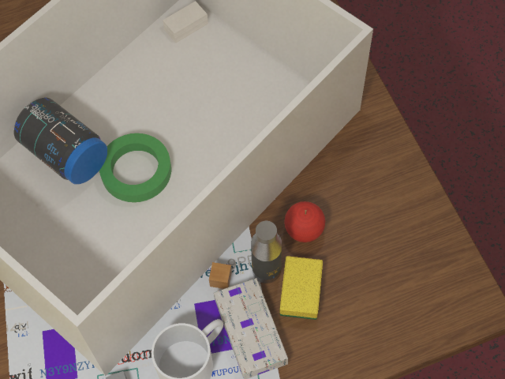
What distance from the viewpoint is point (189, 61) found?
5.150ft

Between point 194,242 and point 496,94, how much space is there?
123.5cm

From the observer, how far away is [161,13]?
1613mm

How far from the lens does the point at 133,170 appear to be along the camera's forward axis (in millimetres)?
1473

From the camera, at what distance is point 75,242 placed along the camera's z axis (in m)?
1.416

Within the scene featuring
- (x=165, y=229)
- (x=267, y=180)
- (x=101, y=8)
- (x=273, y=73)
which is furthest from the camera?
(x=273, y=73)

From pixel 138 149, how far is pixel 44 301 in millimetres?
386

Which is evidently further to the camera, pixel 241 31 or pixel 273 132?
pixel 241 31

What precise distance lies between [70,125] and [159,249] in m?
0.317

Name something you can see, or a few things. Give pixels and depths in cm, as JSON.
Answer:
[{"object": "box", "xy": [250, 328], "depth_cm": 131.9}, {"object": "jar", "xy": [60, 140], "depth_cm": 138.3}]

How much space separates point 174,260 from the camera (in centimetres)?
125.6

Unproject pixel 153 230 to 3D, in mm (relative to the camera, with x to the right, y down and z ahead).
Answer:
(-155, 65, 1423)

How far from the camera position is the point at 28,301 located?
1319mm

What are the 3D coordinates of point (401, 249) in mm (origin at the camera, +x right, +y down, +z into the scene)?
(230, 92, 1406)

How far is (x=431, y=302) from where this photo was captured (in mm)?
1365

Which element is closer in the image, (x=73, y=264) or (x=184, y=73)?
(x=73, y=264)

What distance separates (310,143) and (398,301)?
10.93 inches

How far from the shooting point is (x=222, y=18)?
1.609m
